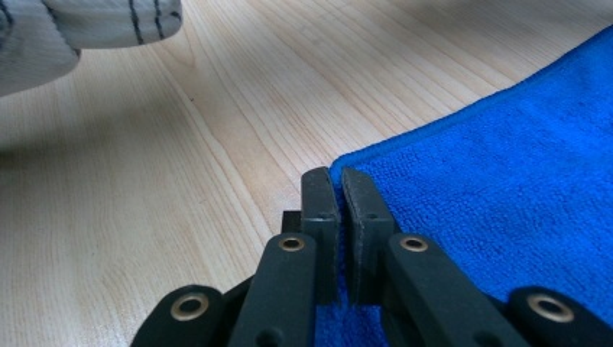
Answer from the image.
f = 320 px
**How far is the cloth at x=508, y=180 from me, looking through this camera (centimetres)? Answer in JSON.**
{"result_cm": 11.4}

**Taking the spot at x=592, y=286 as the reference, how far behind it is the spot at x=592, y=44 in depth (centimetres)? Answer in JSON.**
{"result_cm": 7.8}

**how far away is the spot at x=372, y=26 from the camera in this shot
Measure in centimetres. Answer in JSON.**
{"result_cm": 19.3}

**How far off is the spot at x=294, y=54 from whoever took this picture (centimetres)? Answer in JSON.**
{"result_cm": 18.6}

